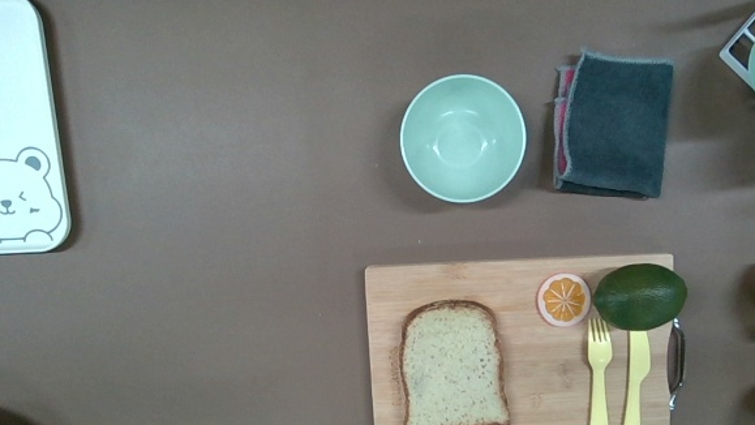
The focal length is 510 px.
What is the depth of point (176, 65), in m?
0.526
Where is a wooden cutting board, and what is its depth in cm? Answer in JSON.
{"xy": [545, 366], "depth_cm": 55.0}
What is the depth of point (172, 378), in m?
0.568
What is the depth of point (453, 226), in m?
0.545
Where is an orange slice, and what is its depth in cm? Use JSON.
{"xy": [563, 299], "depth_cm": 53.5}
